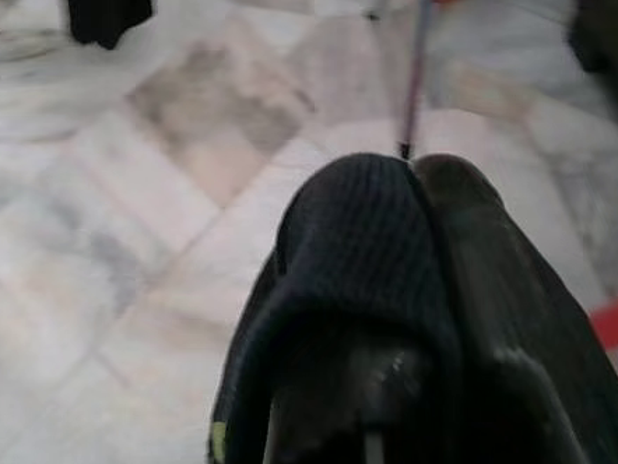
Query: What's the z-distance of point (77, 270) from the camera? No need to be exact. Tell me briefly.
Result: The camera's distance to point (77, 270) comes out to 88 centimeters.
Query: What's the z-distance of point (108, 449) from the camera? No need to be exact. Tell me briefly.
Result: The camera's distance to point (108, 449) comes out to 76 centimeters.
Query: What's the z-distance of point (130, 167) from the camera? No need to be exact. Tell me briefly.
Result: The camera's distance to point (130, 167) comes out to 98 centimeters.
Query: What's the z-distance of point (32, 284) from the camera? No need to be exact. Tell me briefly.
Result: The camera's distance to point (32, 284) comes out to 86 centimeters.
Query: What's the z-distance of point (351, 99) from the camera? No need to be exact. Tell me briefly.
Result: The camera's distance to point (351, 99) comes out to 113 centimeters.
